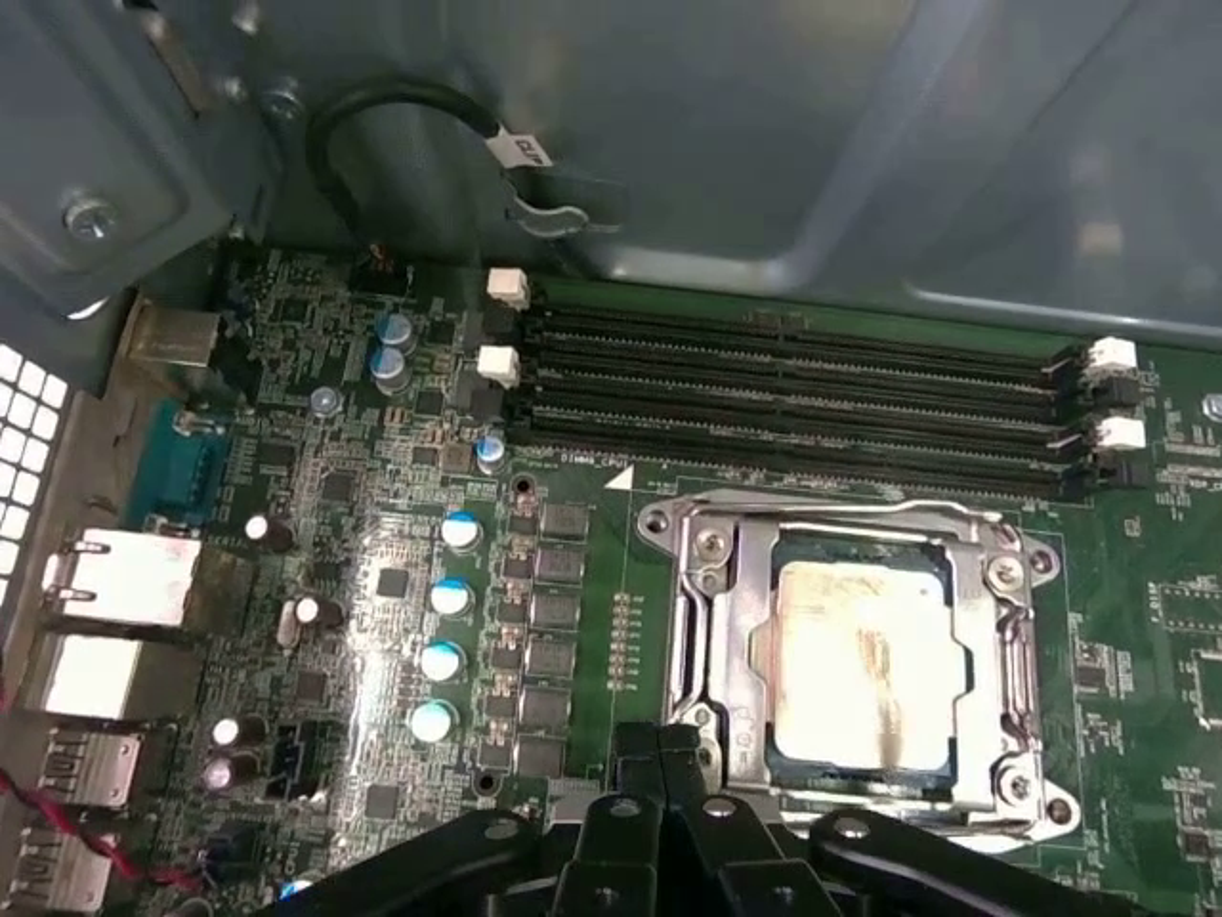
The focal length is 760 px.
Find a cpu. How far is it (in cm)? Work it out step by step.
Pixel: (852, 648)
Edges: (750, 662), (966, 669)
Size in the image = √((966 − 750)² + (669 − 662)²) = 216 px
Real size ≈ 4.9 cm
Depth = focal length × real size ÷ size in the image = 760 × 4.9 ÷ 216 = 17.2 cm
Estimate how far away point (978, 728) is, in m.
0.164
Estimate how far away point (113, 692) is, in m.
0.136
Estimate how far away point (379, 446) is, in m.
0.180
